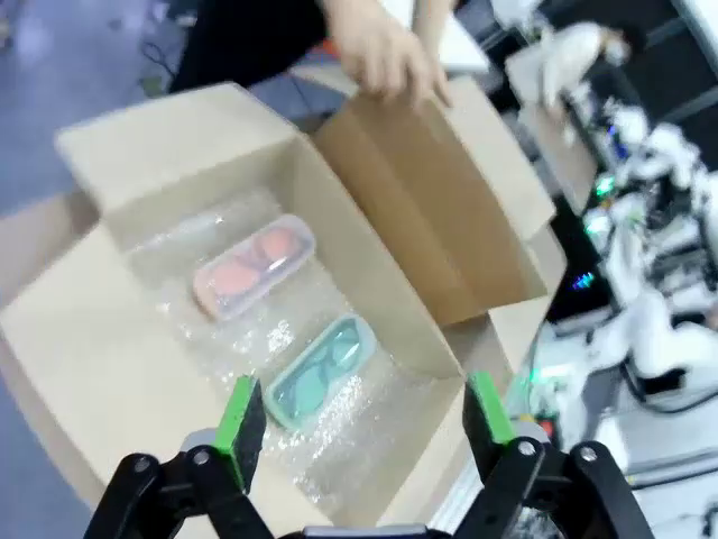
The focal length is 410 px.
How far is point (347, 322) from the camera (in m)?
0.480
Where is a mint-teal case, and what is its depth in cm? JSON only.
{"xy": [316, 372], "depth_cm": 43.3}
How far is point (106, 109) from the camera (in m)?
1.278
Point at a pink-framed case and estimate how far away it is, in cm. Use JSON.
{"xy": [252, 266], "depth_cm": 44.3}
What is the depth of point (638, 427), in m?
2.891
